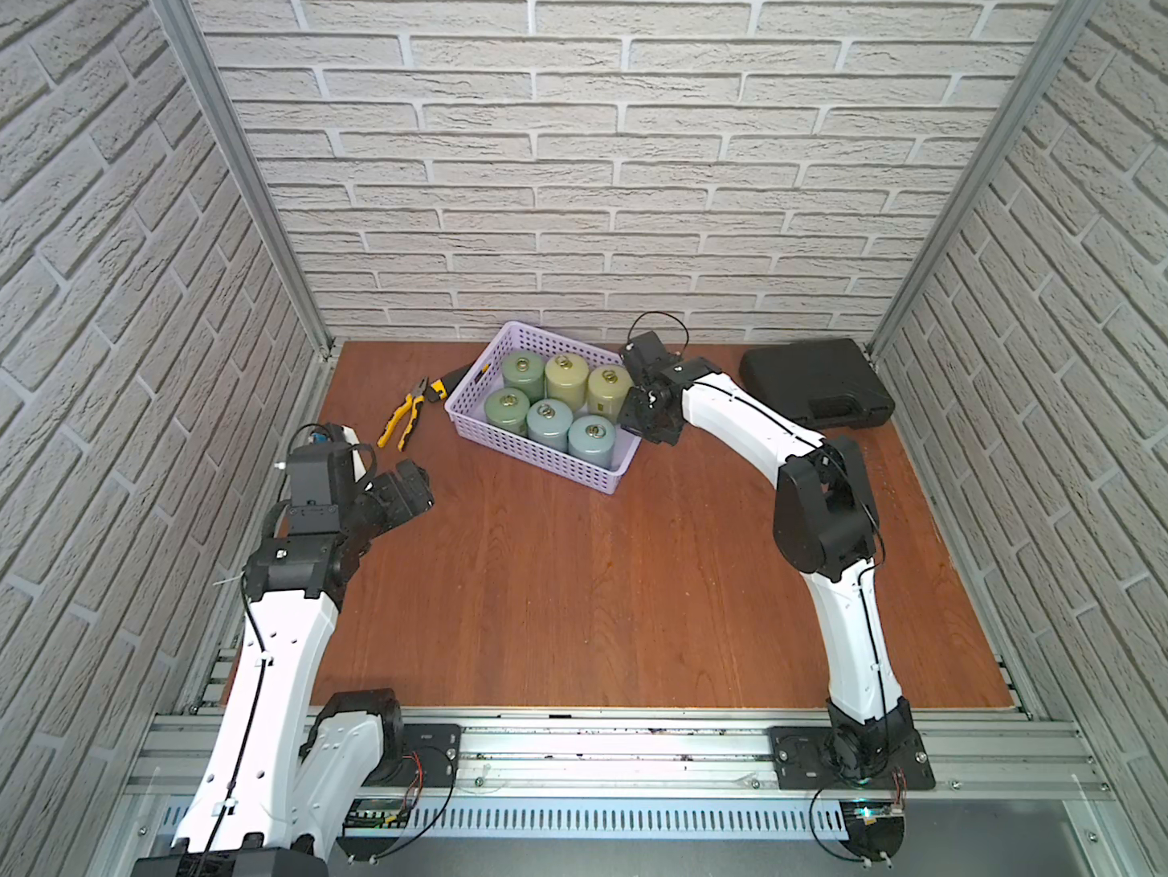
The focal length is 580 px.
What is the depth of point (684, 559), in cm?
93.5
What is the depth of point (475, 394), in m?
1.099
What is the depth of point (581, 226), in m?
1.056
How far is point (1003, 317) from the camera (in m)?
0.906
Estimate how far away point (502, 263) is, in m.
1.113
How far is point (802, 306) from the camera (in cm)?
119.5
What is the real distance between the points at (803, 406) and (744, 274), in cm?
28.2
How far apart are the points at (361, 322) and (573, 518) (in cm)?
63.0
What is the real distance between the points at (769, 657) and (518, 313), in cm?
77.5
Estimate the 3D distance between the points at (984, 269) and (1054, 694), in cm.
64.4
